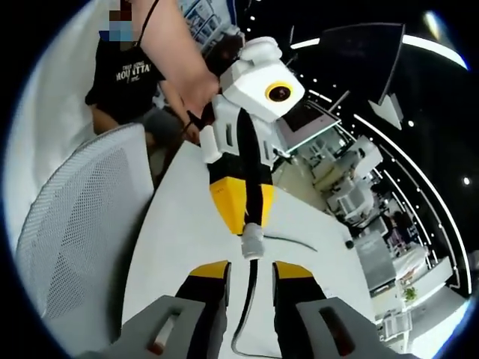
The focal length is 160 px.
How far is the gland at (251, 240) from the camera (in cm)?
13.7
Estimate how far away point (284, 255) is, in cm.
43.4
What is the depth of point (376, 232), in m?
0.874
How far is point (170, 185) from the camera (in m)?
0.362
